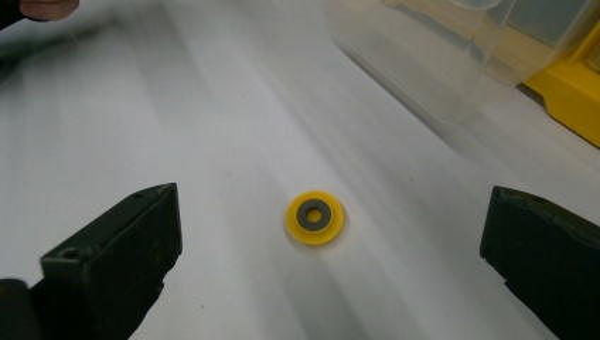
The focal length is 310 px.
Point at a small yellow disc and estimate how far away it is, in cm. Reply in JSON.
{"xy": [316, 210], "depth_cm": 16.3}
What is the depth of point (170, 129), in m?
0.211
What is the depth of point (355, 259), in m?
0.151
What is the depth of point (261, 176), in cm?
18.3
